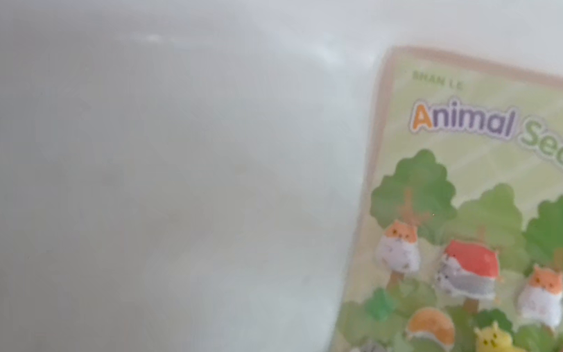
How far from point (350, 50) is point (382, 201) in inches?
1.15

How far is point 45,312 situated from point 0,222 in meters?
0.01

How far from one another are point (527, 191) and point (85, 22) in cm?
7.8

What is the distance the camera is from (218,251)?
89 mm

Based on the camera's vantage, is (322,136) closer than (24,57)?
No

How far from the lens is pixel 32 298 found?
0.08 m

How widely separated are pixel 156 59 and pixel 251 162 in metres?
0.02

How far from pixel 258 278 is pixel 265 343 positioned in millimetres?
13

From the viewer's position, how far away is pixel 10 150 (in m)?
0.07

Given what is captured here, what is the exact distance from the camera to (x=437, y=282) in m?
0.09

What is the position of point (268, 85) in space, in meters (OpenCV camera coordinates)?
(-0.001, -0.015, 0.088)

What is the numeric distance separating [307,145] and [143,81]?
30 mm

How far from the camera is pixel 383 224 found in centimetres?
9.3

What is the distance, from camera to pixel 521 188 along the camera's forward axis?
0.08 metres

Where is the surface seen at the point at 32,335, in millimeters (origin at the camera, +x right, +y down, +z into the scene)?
(-34, 22, 79)

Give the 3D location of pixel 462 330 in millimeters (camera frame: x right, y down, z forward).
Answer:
(36, 29, 87)

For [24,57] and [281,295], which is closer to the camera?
[24,57]

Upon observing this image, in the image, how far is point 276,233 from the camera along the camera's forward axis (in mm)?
94

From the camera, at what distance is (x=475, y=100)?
8.8cm

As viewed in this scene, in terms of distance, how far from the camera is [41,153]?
7.7 cm

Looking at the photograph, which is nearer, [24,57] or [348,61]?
[24,57]
